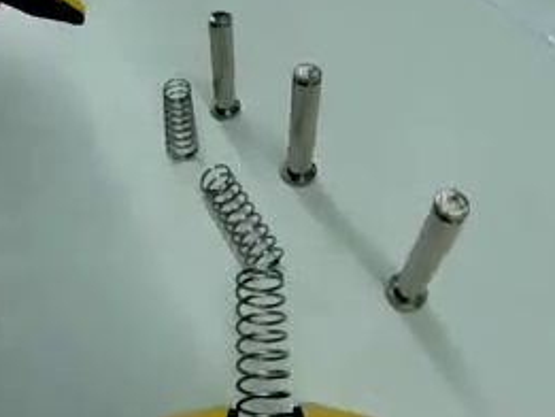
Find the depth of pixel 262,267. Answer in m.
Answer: 0.180m
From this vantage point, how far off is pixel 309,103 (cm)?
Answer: 17.4cm
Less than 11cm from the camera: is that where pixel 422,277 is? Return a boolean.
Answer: False
